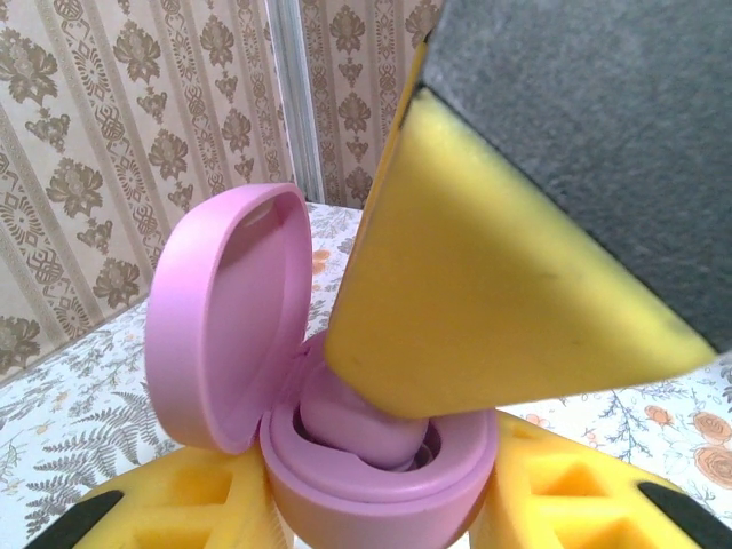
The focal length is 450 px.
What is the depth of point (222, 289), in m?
0.071
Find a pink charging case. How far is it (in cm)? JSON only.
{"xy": [230, 363], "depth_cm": 7.3}
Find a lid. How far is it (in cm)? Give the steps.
Position in the image: (230, 292)
Endpoints: (210, 447), (243, 186)
Span in the image = √((243 − 210)² + (447 − 186)²) = 263 px
Actual span ≈ 3.9 cm
Distance = focal length × actual span / span in the image = 450 × 3.9 / 263 = 6.7 cm
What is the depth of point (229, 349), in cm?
7.3
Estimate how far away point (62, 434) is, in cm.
41.2
